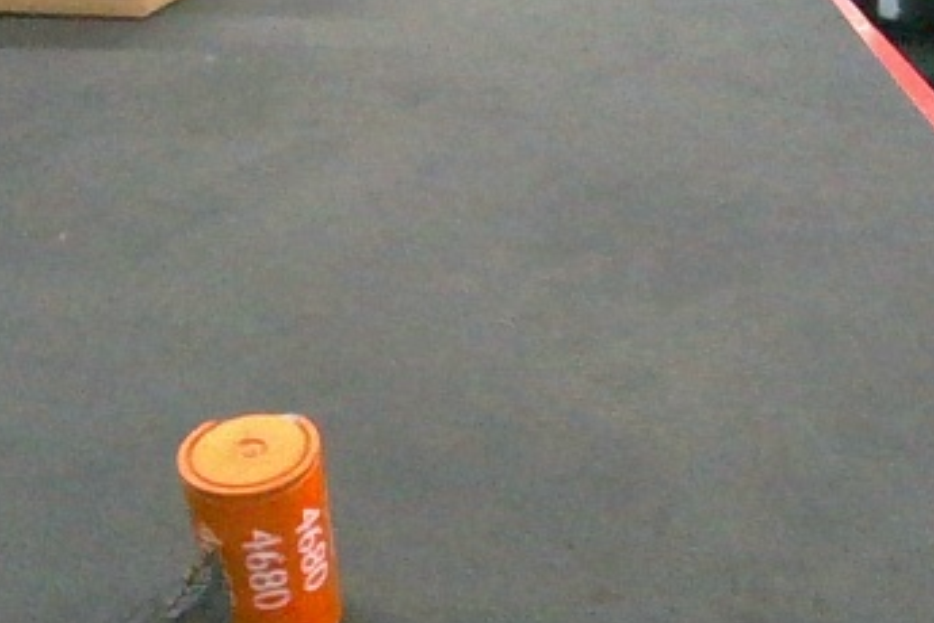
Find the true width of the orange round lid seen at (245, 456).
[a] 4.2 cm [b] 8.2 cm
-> [a]
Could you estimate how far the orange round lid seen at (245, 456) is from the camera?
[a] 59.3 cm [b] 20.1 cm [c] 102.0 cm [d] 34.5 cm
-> [d]
